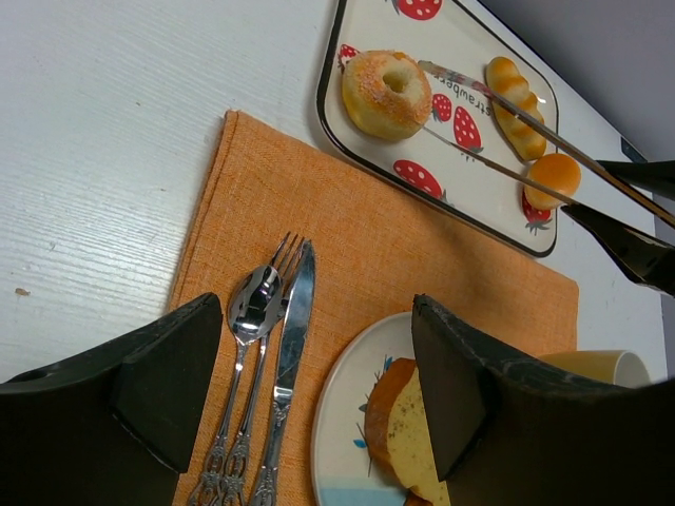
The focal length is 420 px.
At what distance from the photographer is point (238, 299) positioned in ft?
0.899

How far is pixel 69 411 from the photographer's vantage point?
0.062 metres

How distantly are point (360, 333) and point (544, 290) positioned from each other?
0.882 ft

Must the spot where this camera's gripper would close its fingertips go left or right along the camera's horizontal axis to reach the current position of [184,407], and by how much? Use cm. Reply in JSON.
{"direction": "left", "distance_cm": 3.4}

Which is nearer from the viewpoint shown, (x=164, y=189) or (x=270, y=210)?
(x=164, y=189)

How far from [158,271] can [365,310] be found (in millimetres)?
163

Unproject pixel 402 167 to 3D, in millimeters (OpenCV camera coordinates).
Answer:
(71, -88, 404)

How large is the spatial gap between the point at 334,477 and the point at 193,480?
10.1 centimetres

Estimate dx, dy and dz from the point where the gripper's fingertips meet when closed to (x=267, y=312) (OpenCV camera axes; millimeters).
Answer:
(-36, 20, 127)

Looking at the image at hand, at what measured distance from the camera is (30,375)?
7.5 cm

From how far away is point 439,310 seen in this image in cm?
12.4

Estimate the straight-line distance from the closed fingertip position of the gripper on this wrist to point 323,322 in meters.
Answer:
0.175

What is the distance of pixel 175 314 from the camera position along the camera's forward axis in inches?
4.63

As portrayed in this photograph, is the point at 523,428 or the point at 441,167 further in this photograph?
the point at 441,167

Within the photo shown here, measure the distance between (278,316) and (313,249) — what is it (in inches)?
2.45

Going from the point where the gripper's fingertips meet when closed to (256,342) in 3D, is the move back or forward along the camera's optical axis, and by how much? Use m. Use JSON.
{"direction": "forward", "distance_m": 0.138}

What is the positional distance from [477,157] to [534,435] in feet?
1.444

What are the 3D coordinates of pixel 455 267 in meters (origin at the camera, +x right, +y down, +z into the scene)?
(0.123, 0.010, 0.406)

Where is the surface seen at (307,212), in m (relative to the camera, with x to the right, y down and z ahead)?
(-0.017, -0.035, 0.323)

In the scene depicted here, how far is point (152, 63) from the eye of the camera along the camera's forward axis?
0.288 metres

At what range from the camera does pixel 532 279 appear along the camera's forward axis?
0.466 meters

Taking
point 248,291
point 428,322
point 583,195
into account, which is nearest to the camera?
point 428,322

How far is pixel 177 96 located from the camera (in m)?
0.294

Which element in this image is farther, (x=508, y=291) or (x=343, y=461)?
(x=508, y=291)

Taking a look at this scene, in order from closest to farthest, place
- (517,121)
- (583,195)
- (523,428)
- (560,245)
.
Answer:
(523,428) < (517,121) < (560,245) < (583,195)

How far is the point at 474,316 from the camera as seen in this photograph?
415 mm

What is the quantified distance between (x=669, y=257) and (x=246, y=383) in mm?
265
